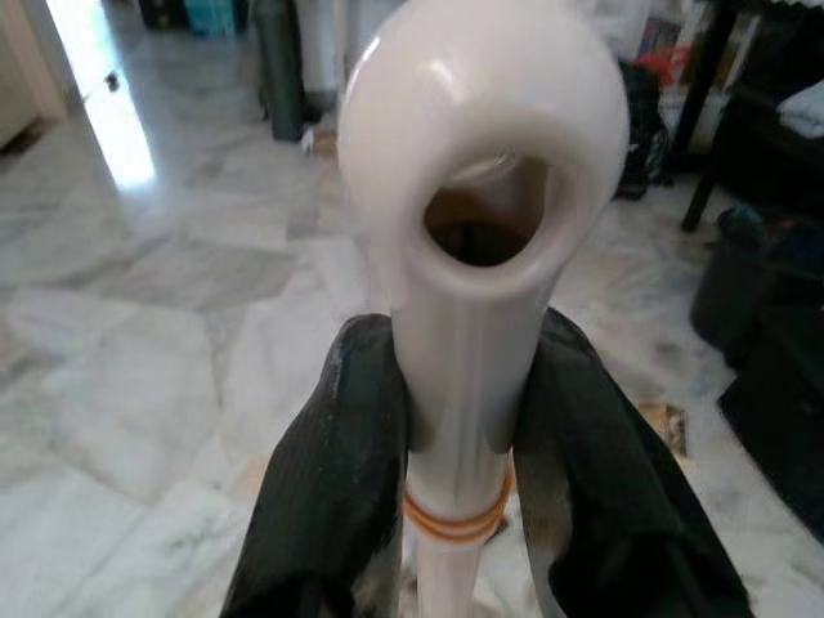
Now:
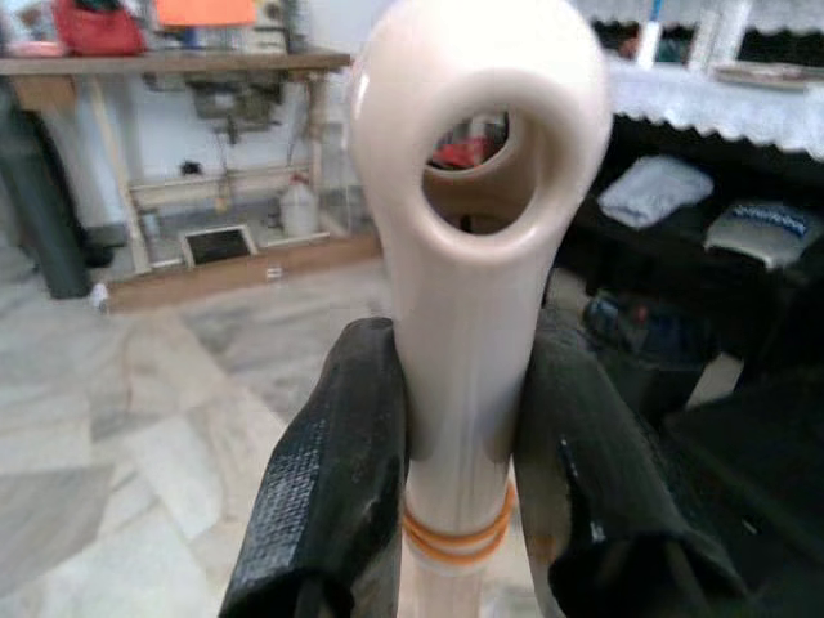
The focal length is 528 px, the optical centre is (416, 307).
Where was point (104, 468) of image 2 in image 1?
[292, 255]
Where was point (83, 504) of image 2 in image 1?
[274, 273]
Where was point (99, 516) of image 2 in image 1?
[283, 284]
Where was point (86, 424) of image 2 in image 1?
[284, 227]
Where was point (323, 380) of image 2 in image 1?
on the gripper
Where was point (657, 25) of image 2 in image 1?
out of view
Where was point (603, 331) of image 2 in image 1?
[734, 231]
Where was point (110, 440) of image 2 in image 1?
[298, 240]
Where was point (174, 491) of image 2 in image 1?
[335, 282]
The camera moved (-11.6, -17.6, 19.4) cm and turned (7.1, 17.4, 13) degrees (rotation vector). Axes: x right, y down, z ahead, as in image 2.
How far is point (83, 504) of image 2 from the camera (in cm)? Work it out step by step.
In image 1: (274, 273)
Lens distortion: small
Without the rotation = (274, 273) rotated by (-7.1, -17.4, -13) degrees = (84, 396)
Parallax in y = 396 − 504 = -108 px
Pixels from centre = 396 − 307 = 89 px
Depth = (focal length × move down − pixels from centre × move ahead) / parallax = (528 × (-17.6) − 89 × 19.4) / (-108) = (-9292.8 − 1726.6) / (-108) = -11019.4 / (-108) = 102.0 cm
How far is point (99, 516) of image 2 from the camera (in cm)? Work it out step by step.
In image 1: (283, 284)
Lens distortion: small
Without the rotation = (283, 284) rotated by (-7.1, -17.4, -13) degrees = (98, 406)
Parallax in y = 406 − 516 = -110 px
Pixels from centre = 406 − 307 = 99 px
Depth = (focal length × move down − pixels from centre × move ahead) / parallax = (528 × (-17.6) − 99 × 19.4) / (-110) = (-9292.8 − 1920.6) / (-110) = -11213.4 / (-110) = 101.9 cm
